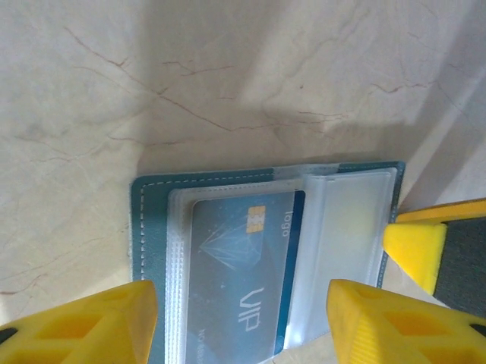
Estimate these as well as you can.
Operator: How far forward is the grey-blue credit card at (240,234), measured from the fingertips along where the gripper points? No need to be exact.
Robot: approx. 3 centimetres
